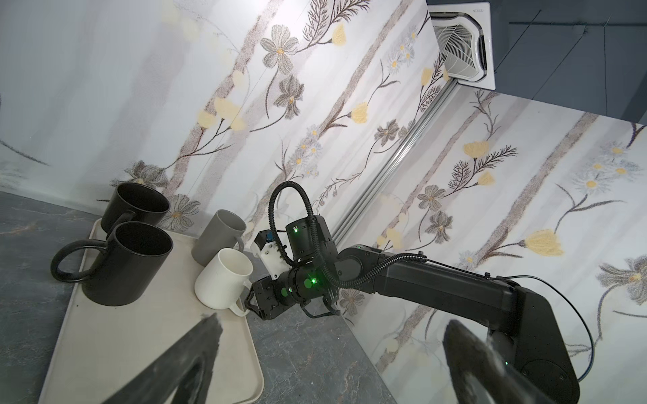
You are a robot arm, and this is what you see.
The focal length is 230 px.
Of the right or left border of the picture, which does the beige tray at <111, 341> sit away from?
Right.
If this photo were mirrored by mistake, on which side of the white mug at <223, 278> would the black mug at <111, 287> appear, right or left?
Right.
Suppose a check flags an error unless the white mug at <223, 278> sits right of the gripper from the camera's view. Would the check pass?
No.
